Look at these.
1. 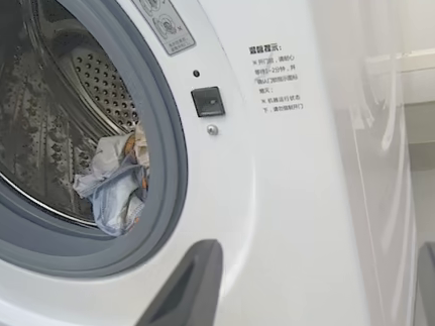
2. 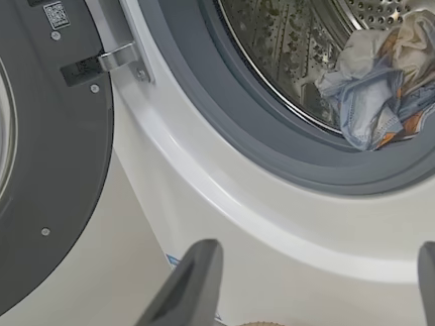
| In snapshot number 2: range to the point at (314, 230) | 18.3 inches |
